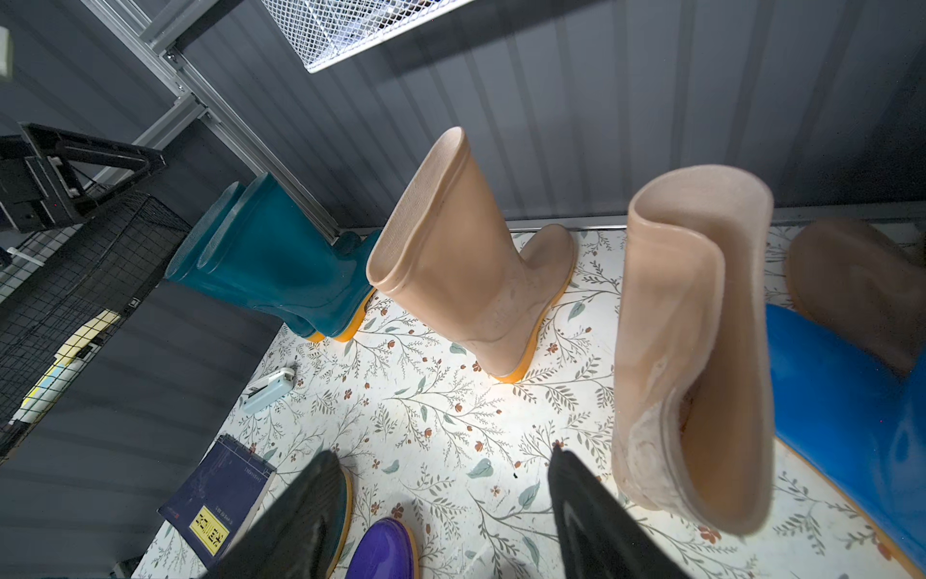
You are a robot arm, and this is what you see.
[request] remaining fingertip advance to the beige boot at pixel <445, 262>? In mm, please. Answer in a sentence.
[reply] The approach-axis offset between the TCP and the beige boot at pixel <445, 262> is 202 mm.
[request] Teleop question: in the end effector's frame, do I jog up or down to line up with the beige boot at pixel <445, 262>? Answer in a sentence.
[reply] For pointing at the beige boot at pixel <445, 262>, the required vertical shift in the gripper frame is down.
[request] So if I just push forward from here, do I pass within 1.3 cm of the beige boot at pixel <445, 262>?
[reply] no
